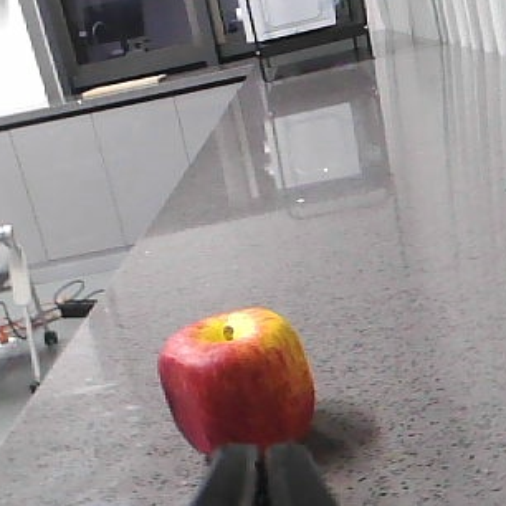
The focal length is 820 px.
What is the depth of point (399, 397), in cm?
40.6
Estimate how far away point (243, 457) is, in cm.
11.3
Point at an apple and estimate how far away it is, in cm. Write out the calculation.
Location: (235, 381)
Endpoints: (167, 402), (307, 363)
Size in pixels = sqrt((307 - 167)^2 + (402 - 363)^2) = 145 px
Physical size: about 6.8 cm
Distance = focal length * physical size / size in pixels = 820 * 6.8 / 145 = 38.5 cm
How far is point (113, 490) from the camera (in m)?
0.374
